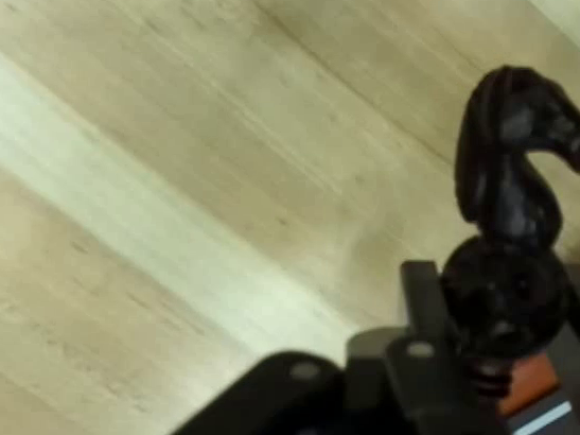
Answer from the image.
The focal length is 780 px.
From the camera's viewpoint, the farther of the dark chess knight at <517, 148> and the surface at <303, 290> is the surface at <303, 290>.
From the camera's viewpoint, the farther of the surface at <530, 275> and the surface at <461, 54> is the surface at <461, 54>.
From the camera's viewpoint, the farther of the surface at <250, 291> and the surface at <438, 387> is the surface at <250, 291>.
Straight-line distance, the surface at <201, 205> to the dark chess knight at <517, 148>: 10 cm.
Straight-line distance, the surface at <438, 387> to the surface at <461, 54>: 13 cm.
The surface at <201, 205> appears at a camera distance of 23 cm.
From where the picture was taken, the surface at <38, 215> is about 23 cm away.
